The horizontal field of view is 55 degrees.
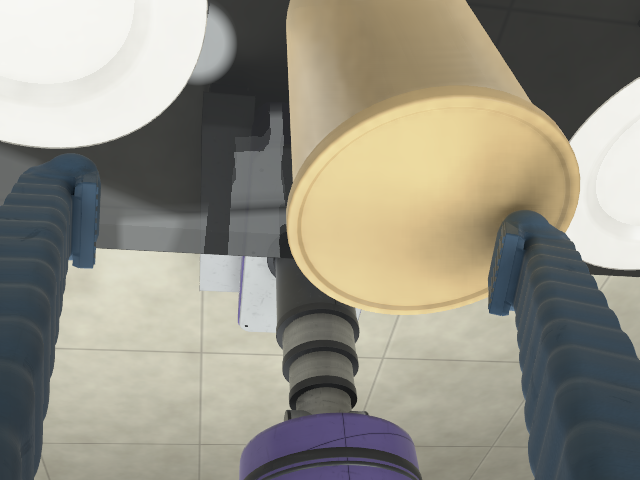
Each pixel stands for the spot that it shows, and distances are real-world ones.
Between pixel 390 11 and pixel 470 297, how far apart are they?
0.534 ft

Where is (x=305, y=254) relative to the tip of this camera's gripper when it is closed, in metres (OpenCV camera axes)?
(0.002, 0.013, 0.008)

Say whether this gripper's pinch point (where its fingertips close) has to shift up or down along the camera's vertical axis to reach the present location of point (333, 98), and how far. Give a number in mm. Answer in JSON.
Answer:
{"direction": "up", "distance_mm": 63}

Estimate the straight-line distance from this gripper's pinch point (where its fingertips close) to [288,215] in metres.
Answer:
0.015

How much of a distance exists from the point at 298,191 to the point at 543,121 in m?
0.111

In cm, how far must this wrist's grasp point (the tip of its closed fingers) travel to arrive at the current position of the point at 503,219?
10.2

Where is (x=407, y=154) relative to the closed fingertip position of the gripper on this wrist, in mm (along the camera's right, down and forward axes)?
(49, -33, -31)

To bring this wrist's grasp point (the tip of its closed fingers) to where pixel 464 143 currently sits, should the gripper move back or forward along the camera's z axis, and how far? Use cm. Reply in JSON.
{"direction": "back", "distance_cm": 3.3}

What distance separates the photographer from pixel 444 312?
6.217 feet

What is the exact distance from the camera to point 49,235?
0.185m

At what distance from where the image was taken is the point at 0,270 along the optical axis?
0.149 metres

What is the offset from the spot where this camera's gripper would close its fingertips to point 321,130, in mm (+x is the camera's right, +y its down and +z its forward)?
(10, -46, -17)

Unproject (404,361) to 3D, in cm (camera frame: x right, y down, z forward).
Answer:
(28.7, 41.2, 206.6)

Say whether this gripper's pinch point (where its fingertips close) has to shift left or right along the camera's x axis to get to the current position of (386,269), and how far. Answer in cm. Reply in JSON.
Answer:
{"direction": "right", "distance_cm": 4.5}

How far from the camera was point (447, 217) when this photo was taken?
30.1cm

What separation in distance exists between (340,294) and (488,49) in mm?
150

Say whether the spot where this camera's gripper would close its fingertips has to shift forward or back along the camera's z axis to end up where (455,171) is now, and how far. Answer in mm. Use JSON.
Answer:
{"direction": "back", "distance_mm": 22}

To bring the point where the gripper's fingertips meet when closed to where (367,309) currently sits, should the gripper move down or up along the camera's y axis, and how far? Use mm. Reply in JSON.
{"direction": "down", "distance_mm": 45}

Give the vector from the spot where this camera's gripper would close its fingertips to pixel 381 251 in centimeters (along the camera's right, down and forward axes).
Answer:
(4.2, 1.1, 1.2)

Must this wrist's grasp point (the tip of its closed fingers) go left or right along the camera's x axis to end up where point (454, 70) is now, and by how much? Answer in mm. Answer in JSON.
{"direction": "right", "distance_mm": 71}
